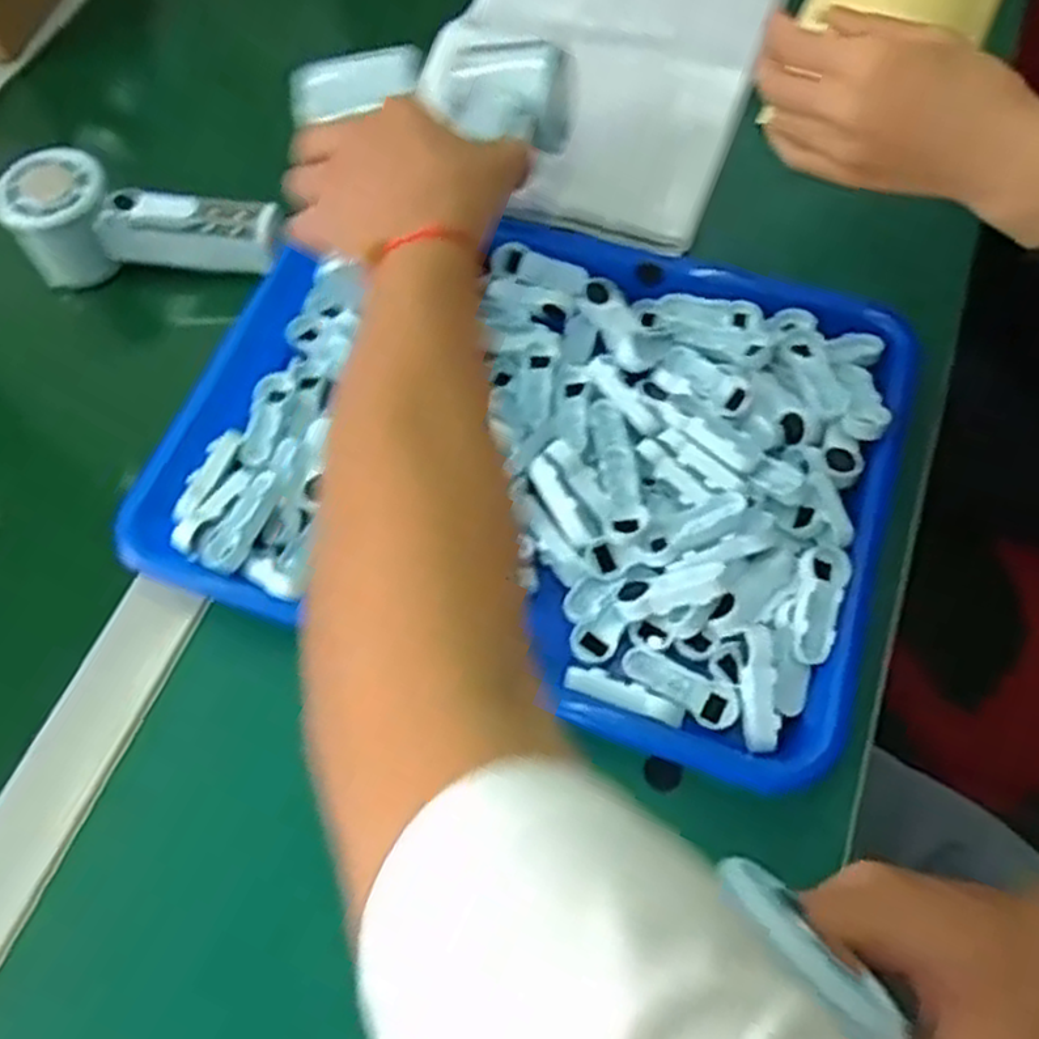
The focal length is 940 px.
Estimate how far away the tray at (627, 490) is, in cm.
45.4
